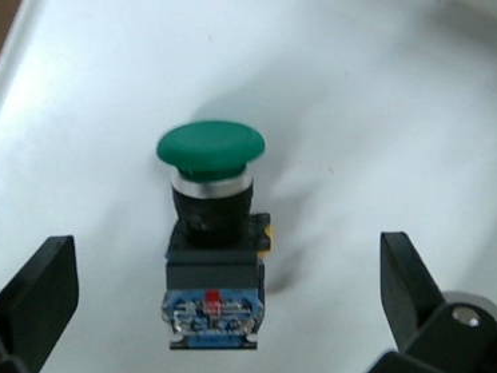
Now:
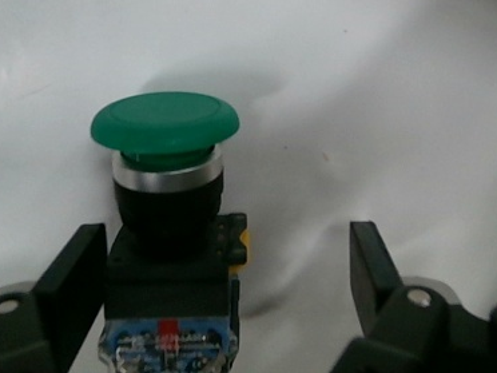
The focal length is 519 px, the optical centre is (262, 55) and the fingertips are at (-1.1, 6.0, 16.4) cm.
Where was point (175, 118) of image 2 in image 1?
[219, 142]
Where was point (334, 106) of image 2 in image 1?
[342, 126]
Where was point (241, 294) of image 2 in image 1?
[266, 274]
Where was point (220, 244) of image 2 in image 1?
[250, 235]
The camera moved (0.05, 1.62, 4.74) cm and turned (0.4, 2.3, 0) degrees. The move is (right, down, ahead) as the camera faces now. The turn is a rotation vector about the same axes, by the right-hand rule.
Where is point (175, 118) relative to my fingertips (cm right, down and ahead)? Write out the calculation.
In image 1: (219, 142)
Lens distortion: small
Without the rotation = (219, 142) rotated by (-0.4, -2.3, 0) degrees = (198, 146)
Disparity in y = 146 - 118 = 28 px
Pixels from centre = 146 - 55 = 91 px
Depth = (focal length * move down - pixels from centre * move ahead) / disparity = (519 * 1.62 - 91 * 4.74) / 28 = (840.78 - 431.34) / 28 = 409.44 / 28 = 14.6 cm
Right of the camera = (x - centre x) * depth / focal length = (175 - 262) * 14.6 / 519 = -2.4 cm
Down from the camera = (y - centre y) * depth / focal length = (118 - 55) * 14.6 / 519 = 1.8 cm
Offset = (right, down, depth) - fingertips = (-2.4, 1.8, 14.6) - (-1.1, 6.0, 16.4) = (-1.3, -4.2, -1.8) cm
Is that point where the fingertips would close? no
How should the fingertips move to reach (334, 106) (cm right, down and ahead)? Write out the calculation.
In image 1: (342, 126)
Lens distortion: small
Without the rotation = (342, 126) rotated by (-0.4, -2.3, 0) degrees = (321, 129)
Disparity in y = 129 - 106 = 23 px
Pixels from centre = 129 - 55 = 74 px
Depth = (focal length * move down - pixels from centre * move ahead) / disparity = (519 * 1.62 - 74 * 4.74) / 23 = (840.78 - 350.76) / 23 = 490.02 / 23 = 21.3 cm
Right of the camera = (x - centre x) * depth / focal length = (334 - 262) * 21.3 / 519 = 3.0 cm
Down from the camera = (y - centre y) * depth / focal length = (106 - 55) * 21.3 / 519 = 2.1 cm
Offset = (right, down, depth) - fingertips = (3.0, 2.1, 21.3) - (-1.1, 6.0, 16.4) = (4.1, -3.9, 4.9) cm
Is that point where the fingertips would close? no
